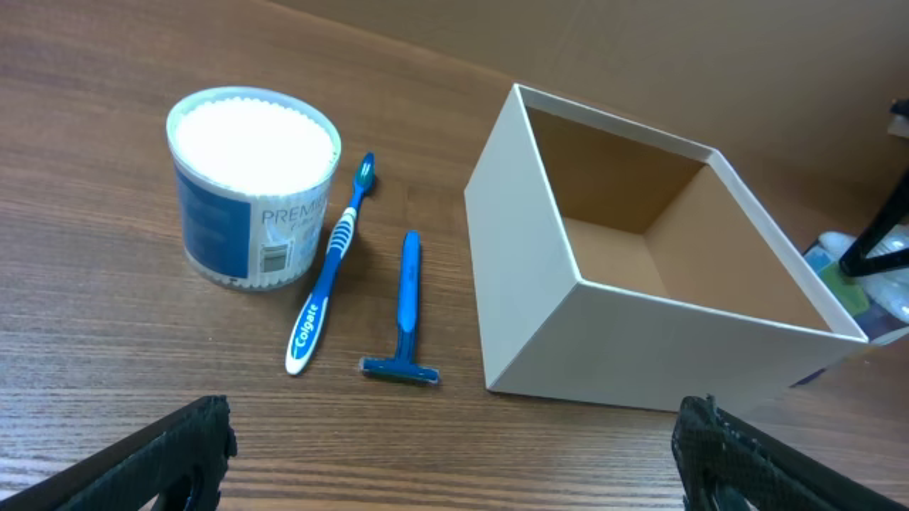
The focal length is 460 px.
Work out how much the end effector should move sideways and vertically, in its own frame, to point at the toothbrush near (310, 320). left by 3.0 in / down by 2.6 in
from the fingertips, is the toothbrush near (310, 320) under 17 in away yep
